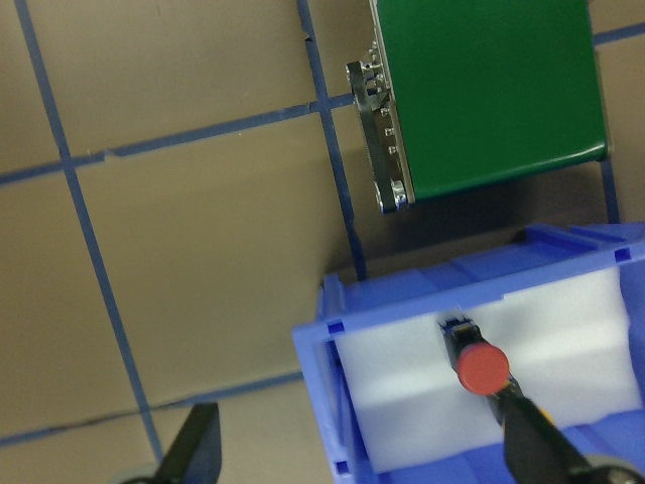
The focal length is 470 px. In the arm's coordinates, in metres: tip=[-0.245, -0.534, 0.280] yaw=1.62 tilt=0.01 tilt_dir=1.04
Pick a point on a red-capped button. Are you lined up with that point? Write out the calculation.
Red-capped button: pixel (482, 363)
Where the gripper would land: (340, 303)
Offset right in the picture ≈ 0.104 m
Offset up in the picture ≈ -0.049 m
Picture right, in the arm's axes = (cos(yaw), sin(yaw)) = (cos(1.62), sin(1.62)) = (-0.049, 0.999)
Picture up, in the arm's axes = (-sin(yaw), cos(yaw)) = (-0.999, -0.049)
Move = offset right × picture right + offset up × picture up = 0.104 × (-0.049, 0.999) + (-0.049) × (-0.999, -0.049) = (0.044, 0.106) m
Target = tip + move = (-0.245, -0.534) + (0.044, 0.106) = (-0.201, -0.428) m
Distance to move = √(0.044² + 0.106²) = 0.115 m
Lined up (within 0.02 m)? 0.115 ≥ 0.02, so no
